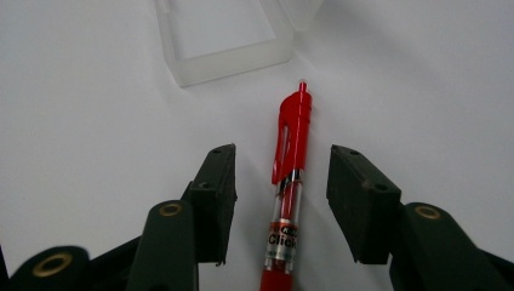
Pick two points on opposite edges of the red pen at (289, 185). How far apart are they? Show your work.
Physical span: about 1.1 cm
Endpoints: (276, 184), (301, 187)
Span in pixels = sqrt((301 - 276)^2 + (187 - 184)^2) = 25 px
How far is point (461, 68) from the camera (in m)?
0.151
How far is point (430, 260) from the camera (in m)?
0.052
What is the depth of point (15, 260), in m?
0.114
